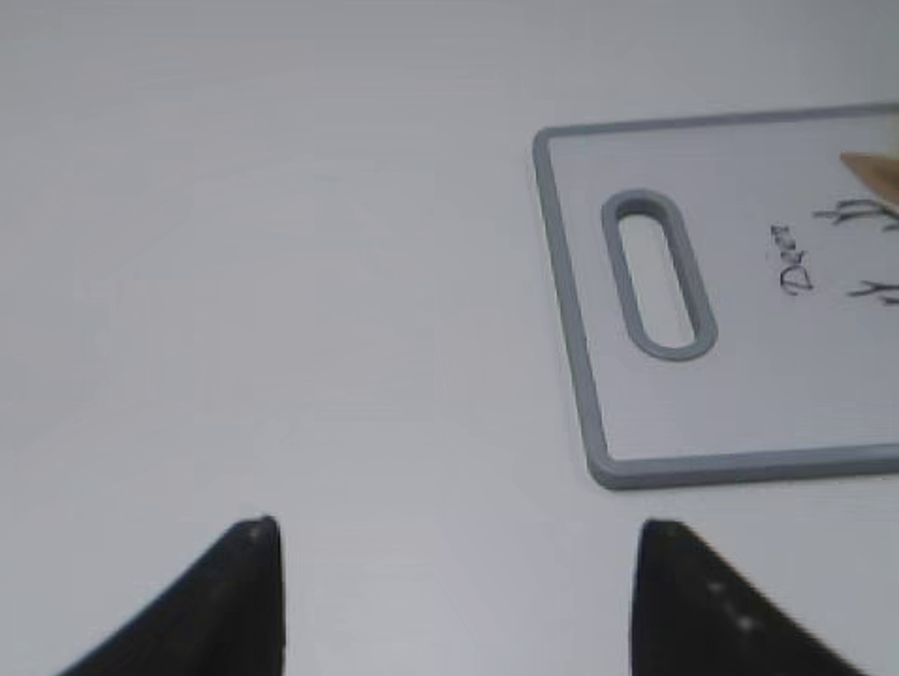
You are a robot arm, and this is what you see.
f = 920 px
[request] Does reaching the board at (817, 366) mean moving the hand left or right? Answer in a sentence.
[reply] To grasp the board, the jaws have to slide right.
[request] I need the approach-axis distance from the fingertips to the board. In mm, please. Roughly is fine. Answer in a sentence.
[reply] The along-axis distance from the fingertips to the board works out to 274 mm.
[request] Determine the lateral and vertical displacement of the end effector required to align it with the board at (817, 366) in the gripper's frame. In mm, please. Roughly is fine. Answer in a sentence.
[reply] In the gripper frame, pointing the fingers straight at the board at (817, 366) calls for a shift of 160 mm right and 78 mm down.
